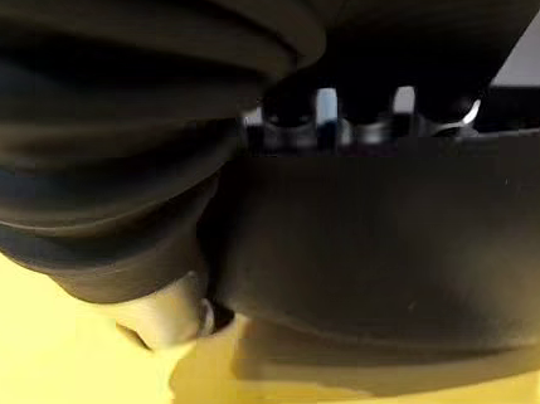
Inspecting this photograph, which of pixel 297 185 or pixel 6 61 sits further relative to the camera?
pixel 297 185

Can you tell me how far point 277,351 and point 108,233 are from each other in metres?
0.060

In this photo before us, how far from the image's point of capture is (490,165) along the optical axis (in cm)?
6.1

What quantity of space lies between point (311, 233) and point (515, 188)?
0.037 m

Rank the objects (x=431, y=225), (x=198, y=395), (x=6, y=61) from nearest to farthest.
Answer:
1. (x=6, y=61)
2. (x=431, y=225)
3. (x=198, y=395)

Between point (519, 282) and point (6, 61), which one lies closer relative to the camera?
point (6, 61)

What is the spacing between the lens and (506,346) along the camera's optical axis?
0.277ft

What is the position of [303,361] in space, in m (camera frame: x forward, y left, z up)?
(0.096, -0.009, -0.041)

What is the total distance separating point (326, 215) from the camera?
7.0 cm

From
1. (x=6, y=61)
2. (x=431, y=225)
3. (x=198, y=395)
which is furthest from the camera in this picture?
(x=198, y=395)

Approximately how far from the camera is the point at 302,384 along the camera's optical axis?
8.9 cm

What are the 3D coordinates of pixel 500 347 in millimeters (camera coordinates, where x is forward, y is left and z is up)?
(85, -56, -35)

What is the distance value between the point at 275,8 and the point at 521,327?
0.081 meters

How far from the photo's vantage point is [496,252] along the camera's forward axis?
0.231ft

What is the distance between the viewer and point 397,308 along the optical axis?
0.075m

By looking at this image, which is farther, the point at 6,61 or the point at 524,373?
the point at 524,373

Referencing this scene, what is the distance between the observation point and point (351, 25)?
0.073m

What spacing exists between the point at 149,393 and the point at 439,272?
0.255ft

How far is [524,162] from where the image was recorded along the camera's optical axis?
0.196 ft

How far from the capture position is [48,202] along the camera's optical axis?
5.7 centimetres

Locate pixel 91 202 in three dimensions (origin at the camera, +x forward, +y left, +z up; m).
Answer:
(0.056, 0.025, 0.000)

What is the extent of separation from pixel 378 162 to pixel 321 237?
1.8 cm

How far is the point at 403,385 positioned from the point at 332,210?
0.147ft
